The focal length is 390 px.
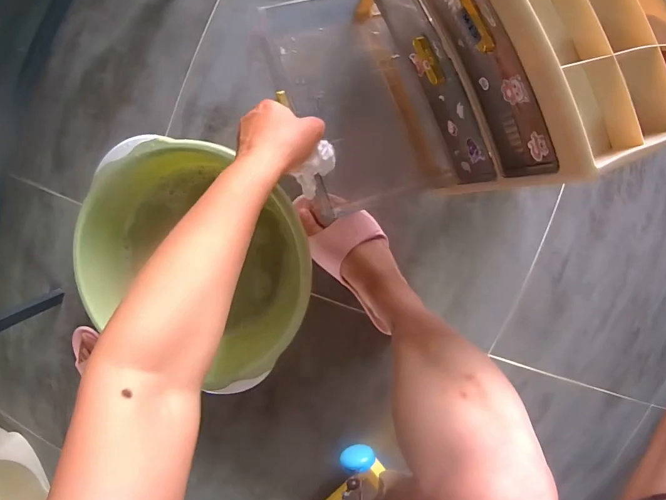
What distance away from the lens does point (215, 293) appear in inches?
9.60

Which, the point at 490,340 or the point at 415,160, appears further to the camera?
the point at 490,340

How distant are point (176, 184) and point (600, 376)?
0.84m

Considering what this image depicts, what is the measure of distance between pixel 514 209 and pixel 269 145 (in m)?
0.43

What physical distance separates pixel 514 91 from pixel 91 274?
0.52 meters

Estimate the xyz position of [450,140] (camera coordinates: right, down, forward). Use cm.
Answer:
(12.2, -11.1, 37.4)

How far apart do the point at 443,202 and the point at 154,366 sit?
45.7cm

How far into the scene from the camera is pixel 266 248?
523mm

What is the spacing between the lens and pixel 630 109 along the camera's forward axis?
0.21 metres

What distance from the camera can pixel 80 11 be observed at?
45.1cm

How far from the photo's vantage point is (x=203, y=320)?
233mm

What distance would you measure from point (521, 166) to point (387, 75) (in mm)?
244

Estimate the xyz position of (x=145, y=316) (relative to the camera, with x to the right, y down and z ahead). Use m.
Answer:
(-0.108, 0.039, 0.203)

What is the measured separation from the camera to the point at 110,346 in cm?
19.0

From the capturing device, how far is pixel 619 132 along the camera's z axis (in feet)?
0.76

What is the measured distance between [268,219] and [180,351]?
12.69 inches

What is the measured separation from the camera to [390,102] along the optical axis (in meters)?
0.47

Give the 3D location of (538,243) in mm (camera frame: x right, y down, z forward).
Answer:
(333, -11, 564)

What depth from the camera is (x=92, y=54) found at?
1.552ft
